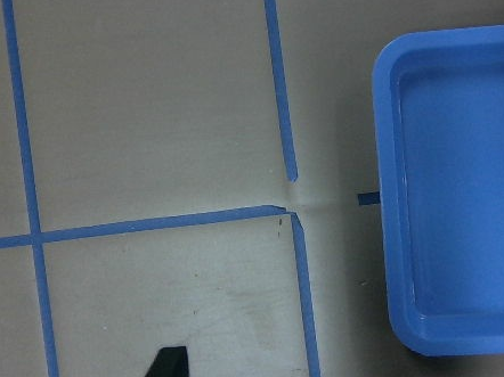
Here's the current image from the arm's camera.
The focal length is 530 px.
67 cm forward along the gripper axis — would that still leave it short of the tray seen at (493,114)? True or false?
False.
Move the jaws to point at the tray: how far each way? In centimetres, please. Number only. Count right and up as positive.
+14, +7
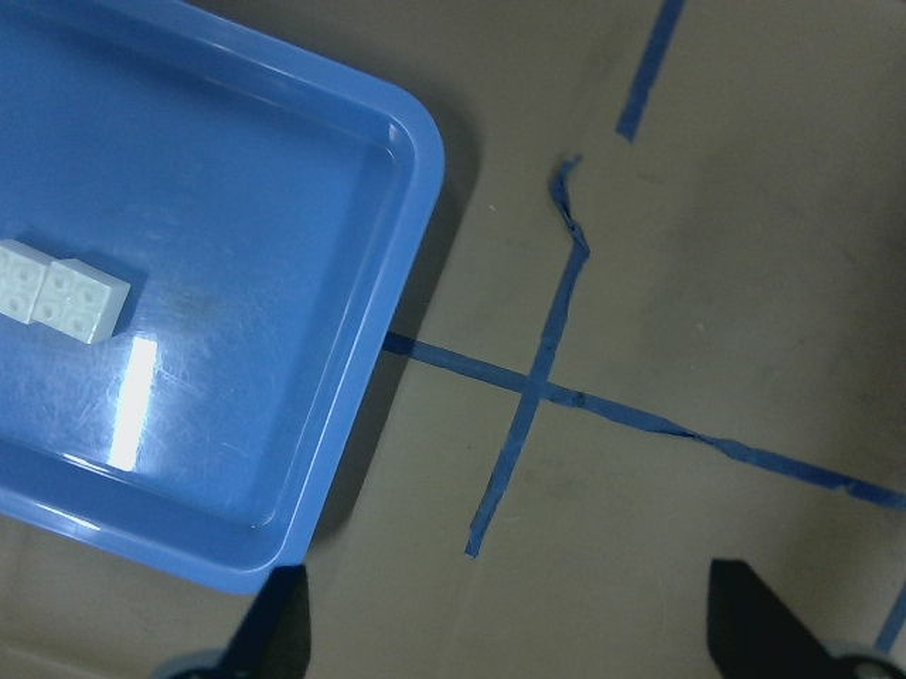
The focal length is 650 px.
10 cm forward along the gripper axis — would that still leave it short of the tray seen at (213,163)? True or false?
True.
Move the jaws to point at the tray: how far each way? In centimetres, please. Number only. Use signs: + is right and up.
-14, +13
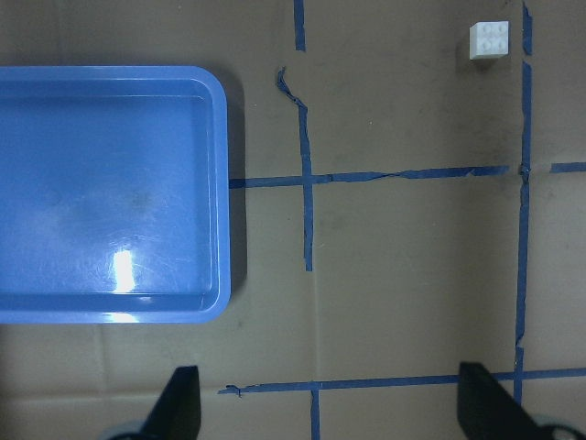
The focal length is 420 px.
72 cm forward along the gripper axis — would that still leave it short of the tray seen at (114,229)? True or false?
False.
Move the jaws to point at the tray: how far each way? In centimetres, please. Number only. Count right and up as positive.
-21, +2
